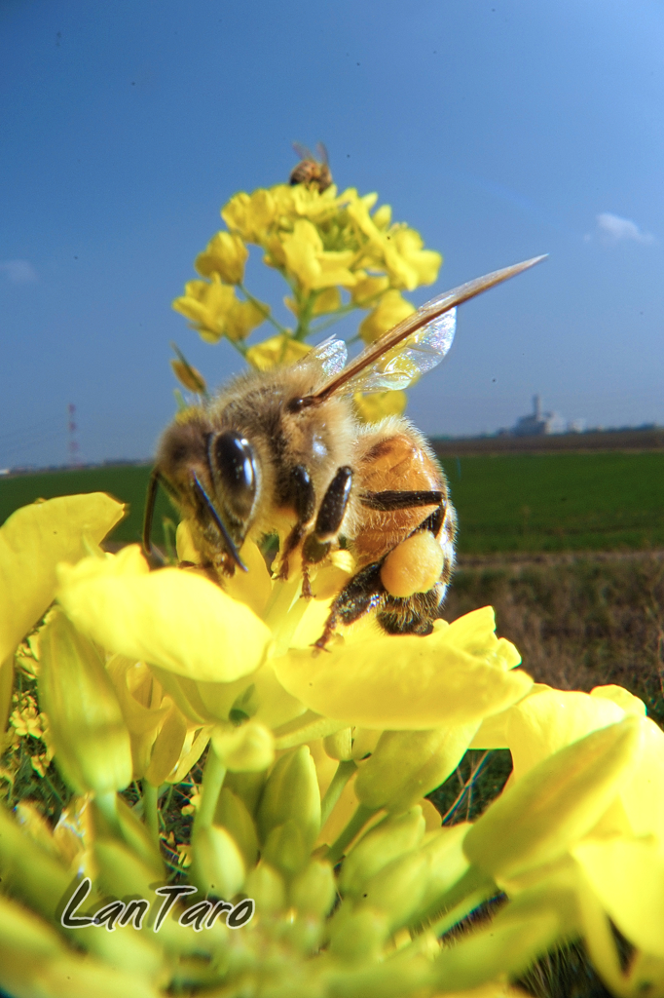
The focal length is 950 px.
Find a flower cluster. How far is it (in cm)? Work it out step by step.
Pixel: (312, 269)
Edge pixels: (185, 286), (441, 257)
Apparent size = √((441 − 185)² + (286 − 257)²) = 258 px
Actual size ≈ 3.5 cm
Depth = focal length × actual size ÷ apparent size = 950 × 3.5 ÷ 258 = 12.9 cm
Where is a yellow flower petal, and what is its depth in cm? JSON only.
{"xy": [408, 677], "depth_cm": 3.4}
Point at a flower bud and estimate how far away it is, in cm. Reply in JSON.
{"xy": [83, 710], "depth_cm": 3.6}
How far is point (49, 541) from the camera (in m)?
0.037
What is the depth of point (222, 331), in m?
0.131
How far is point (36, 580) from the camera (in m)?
0.037
